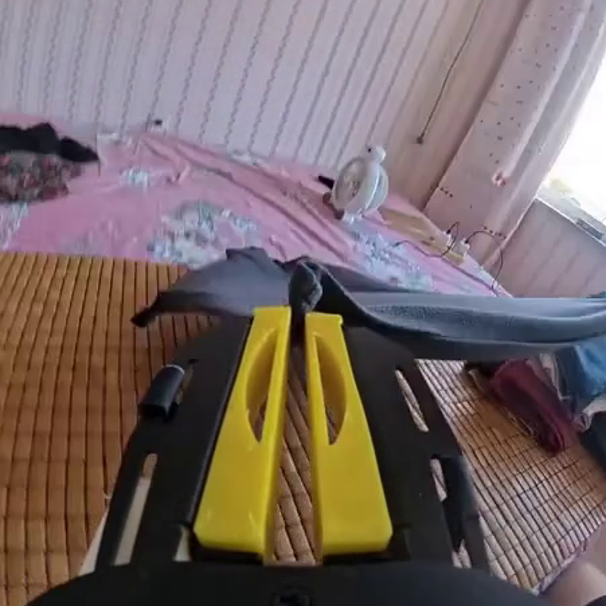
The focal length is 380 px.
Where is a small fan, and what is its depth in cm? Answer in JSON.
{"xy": [362, 184], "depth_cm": 164.2}
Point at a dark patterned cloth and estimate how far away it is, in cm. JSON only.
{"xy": [7, 184], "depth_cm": 94.2}
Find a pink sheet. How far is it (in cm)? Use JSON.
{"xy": [155, 198], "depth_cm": 129.0}
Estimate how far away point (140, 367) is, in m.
0.680
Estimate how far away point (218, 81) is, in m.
1.907
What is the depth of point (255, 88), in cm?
200.1
